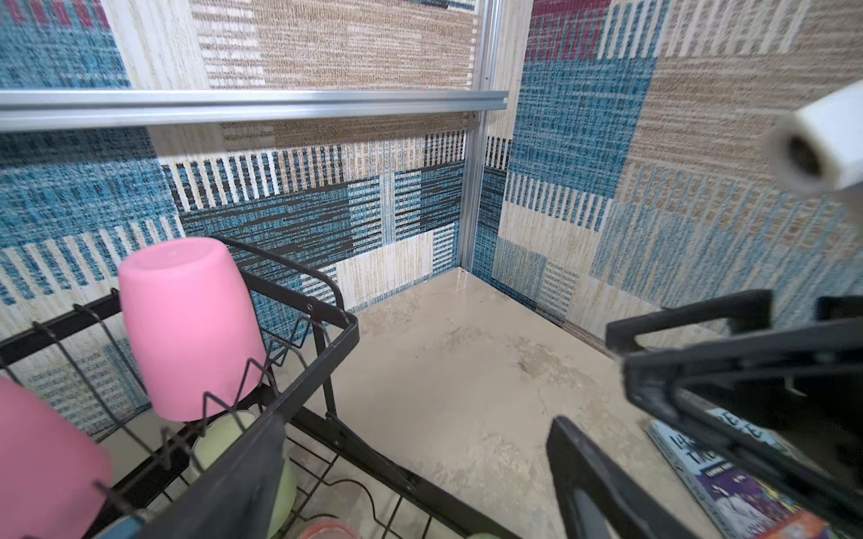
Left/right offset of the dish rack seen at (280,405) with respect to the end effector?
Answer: left 7.2 cm
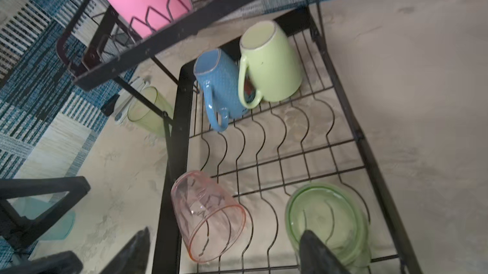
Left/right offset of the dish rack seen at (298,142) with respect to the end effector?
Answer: right 11.2 cm
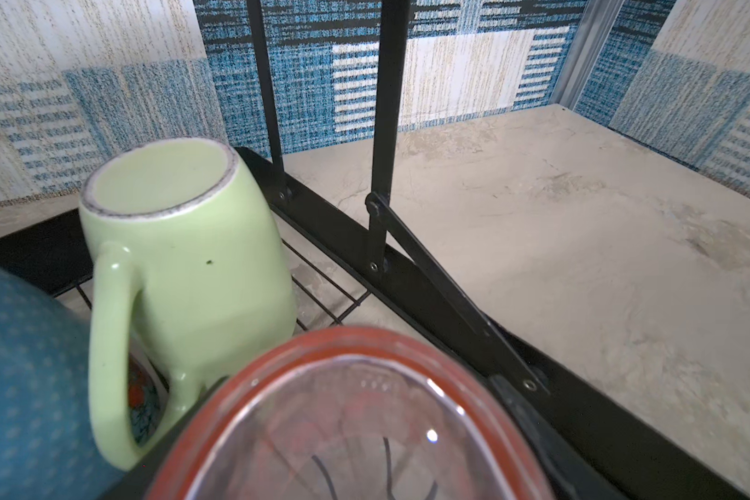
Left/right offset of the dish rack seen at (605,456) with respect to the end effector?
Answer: right 11.2 cm
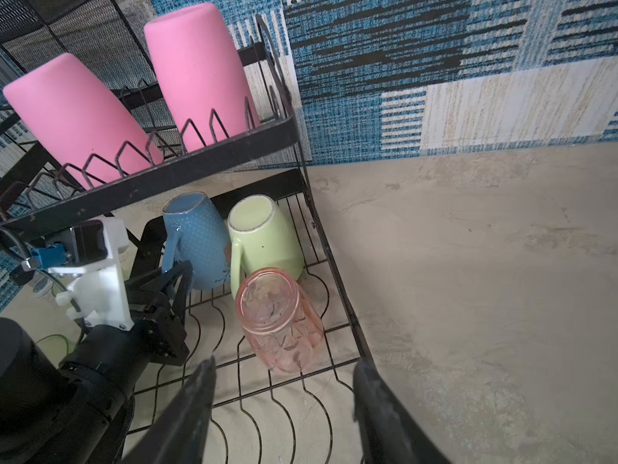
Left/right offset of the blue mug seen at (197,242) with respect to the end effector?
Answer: left 11.2 cm
